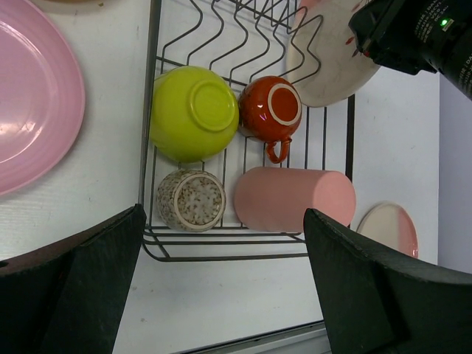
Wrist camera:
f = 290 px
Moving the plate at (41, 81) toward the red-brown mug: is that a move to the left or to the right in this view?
right

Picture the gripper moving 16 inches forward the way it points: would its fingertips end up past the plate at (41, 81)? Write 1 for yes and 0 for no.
1

